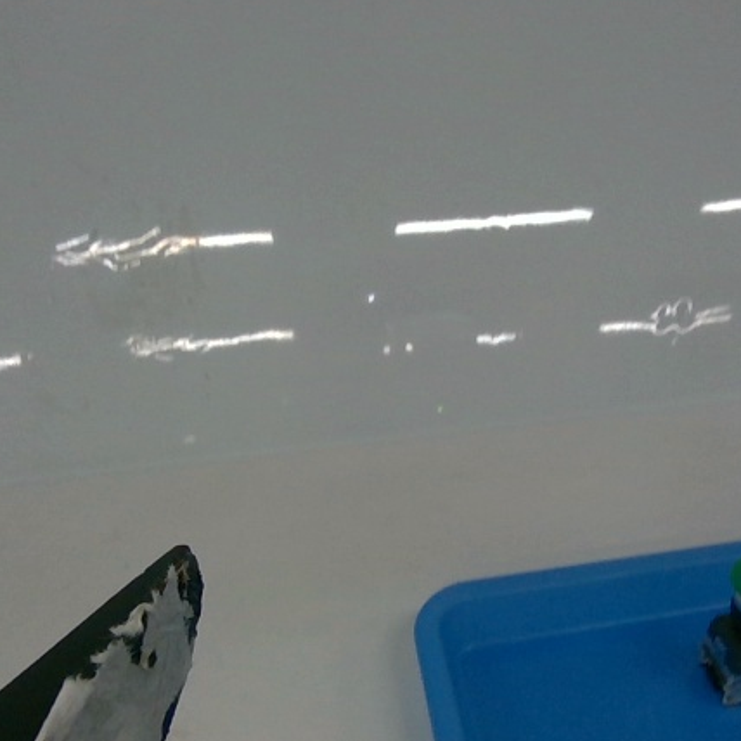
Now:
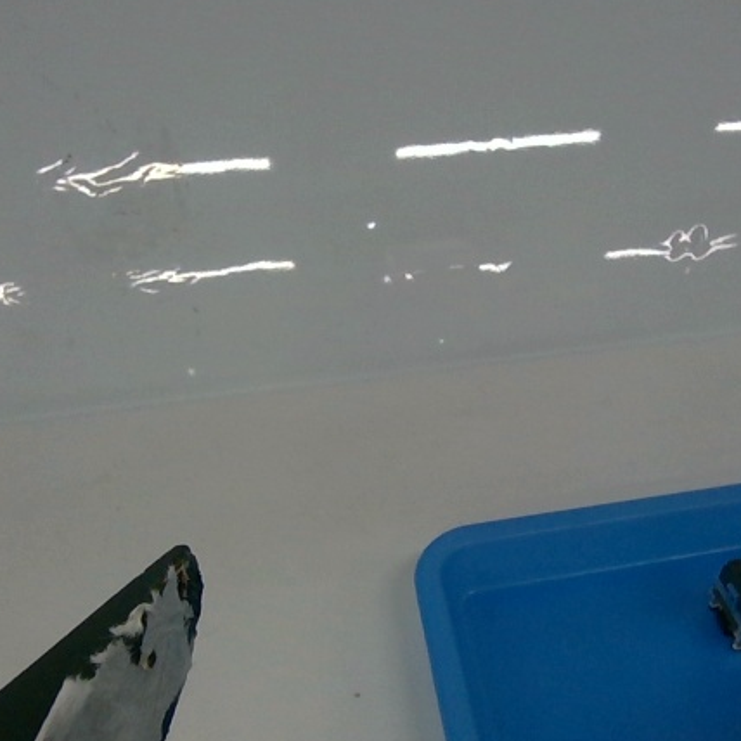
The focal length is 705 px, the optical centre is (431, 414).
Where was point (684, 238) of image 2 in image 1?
[670, 311]
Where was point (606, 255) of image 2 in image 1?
[597, 328]
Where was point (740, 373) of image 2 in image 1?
[727, 438]
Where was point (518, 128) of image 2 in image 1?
[513, 207]
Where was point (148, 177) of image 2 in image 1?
[166, 251]
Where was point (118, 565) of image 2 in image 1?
hidden
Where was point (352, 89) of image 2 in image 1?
[359, 173]
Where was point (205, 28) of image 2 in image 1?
[225, 120]
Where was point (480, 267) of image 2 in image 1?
[476, 339]
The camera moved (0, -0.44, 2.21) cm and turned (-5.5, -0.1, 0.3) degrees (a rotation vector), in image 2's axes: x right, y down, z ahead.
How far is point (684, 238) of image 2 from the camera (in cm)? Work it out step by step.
Same point in image 1: (670, 311)
Lens distortion: small
With the camera's turn undone = (670, 311) rotated by (5.5, 0.1, -0.3) degrees = (675, 239)
Disparity in x = 675 − 684 = -9 px, too small to triangulate
Depth ≈ 58.6 cm
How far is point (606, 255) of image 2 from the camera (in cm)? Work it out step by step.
Same point in image 1: (597, 328)
Lens distortion: small
With the camera's turn undone = (597, 328) rotated by (5.5, 0.1, -0.3) degrees = (600, 257)
Disparity in x = 600 − 606 = -6 px, too small to triangulate
Depth ≈ 57.9 cm
